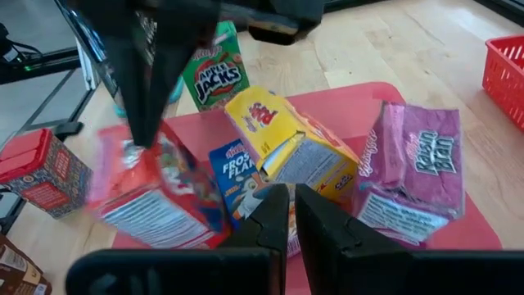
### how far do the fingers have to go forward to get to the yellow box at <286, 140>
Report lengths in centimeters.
5.5 cm ahead.

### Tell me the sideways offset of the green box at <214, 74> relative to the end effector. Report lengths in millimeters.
67 mm left, more or less.

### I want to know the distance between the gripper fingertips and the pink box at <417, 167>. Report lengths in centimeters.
7.1 cm away.

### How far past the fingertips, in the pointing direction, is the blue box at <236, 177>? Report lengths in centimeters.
Around 12.7 cm to go.

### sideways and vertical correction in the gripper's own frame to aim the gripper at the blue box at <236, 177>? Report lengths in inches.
The gripper should go 1.4 in left and 2.2 in down.

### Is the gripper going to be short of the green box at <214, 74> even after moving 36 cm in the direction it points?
no

